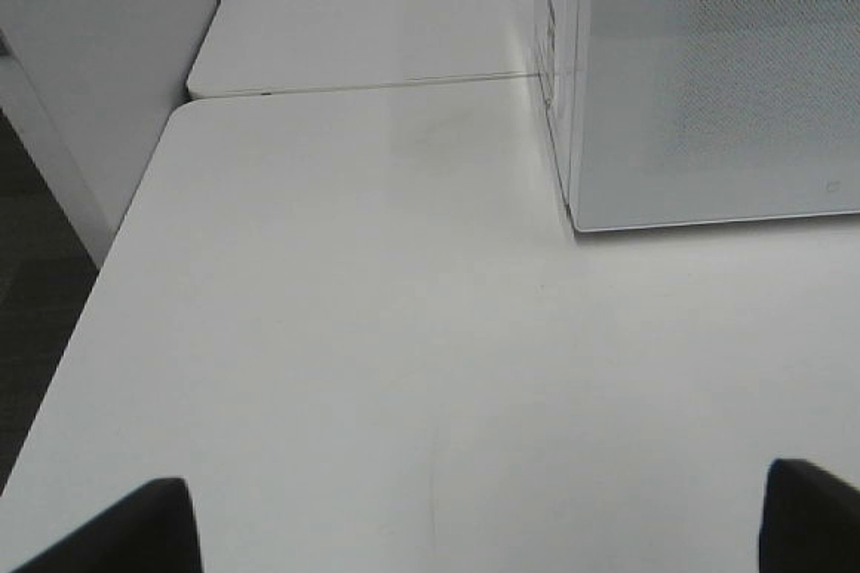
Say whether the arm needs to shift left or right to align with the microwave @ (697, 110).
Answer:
Right.
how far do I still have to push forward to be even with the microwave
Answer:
About 357 millimetres.
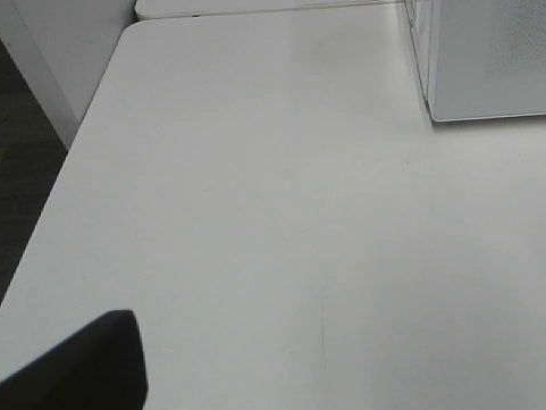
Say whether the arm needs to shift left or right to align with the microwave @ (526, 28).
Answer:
Right.
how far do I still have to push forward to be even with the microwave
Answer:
About 357 millimetres.
